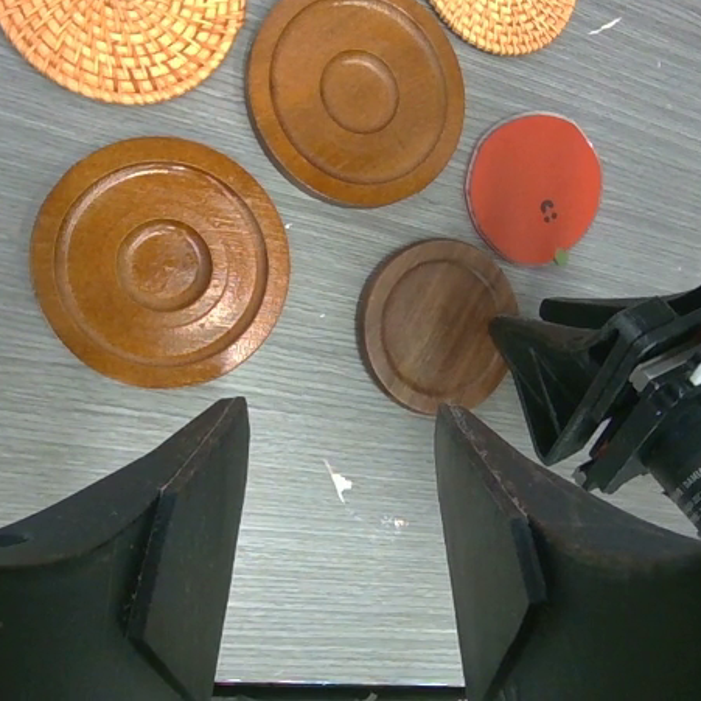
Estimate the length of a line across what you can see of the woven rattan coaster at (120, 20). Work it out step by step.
True size ≈ 9.6 cm
Edges: (3, 29), (237, 29)
Apparent size = 237 − 3 = 234 px
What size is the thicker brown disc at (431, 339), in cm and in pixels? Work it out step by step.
True size ≈ 8.7 cm
Edges: (419, 410), (450, 241)
Apparent size = √((450 − 419)² + (410 − 241)²) = 172 px
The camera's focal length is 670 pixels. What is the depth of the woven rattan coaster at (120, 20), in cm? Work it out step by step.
Depth = focal length × true size ÷ apparent size = 670 × 9.6 ÷ 234 = 27.5 cm
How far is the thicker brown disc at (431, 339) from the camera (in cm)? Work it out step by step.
Depth = focal length × true size ÷ apparent size = 670 × 8.7 ÷ 172 = 33.9 cm
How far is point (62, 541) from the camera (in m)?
0.07
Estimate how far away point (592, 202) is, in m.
0.37
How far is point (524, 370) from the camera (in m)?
0.32
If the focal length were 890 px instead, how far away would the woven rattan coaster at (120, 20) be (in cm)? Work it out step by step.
Depth = focal length × true size ÷ apparent size = 890 × 9.6 ÷ 234 = 36.5 cm
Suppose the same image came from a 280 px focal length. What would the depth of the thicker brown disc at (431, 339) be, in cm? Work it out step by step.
Depth = focal length × true size ÷ apparent size = 280 × 8.7 ÷ 172 = 14.2 cm
